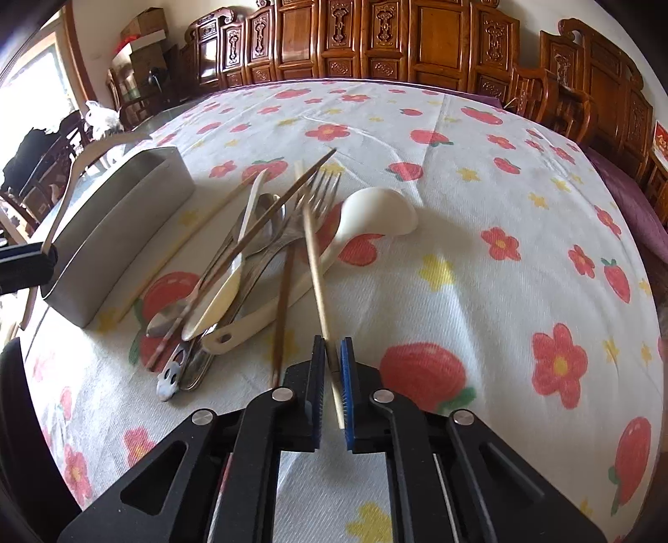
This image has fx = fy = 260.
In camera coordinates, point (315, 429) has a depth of 69mm.
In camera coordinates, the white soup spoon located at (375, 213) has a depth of 161mm.
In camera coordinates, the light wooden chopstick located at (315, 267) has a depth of 156mm.
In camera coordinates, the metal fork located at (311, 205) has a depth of 194mm.
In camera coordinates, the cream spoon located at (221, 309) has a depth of 135mm.
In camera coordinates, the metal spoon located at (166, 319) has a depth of 142mm.
